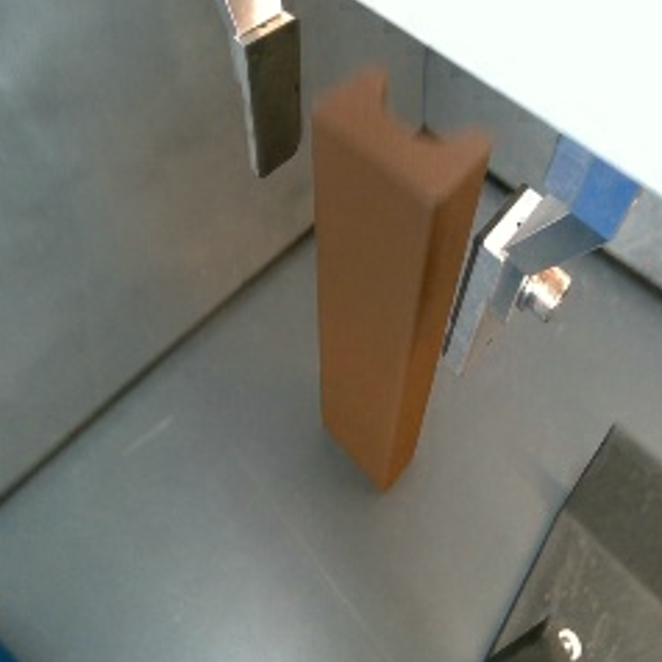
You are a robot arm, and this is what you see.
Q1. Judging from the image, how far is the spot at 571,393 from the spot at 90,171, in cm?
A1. roughly 29.5 centimetres

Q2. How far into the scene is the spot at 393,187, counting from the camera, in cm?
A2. roughly 12.1 centimetres

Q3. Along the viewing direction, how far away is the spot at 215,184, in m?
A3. roughly 0.277 metres

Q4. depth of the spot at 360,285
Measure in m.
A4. roughly 0.154 metres

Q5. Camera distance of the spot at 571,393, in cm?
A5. roughly 26.0 centimetres

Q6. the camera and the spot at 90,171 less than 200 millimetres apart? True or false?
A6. false

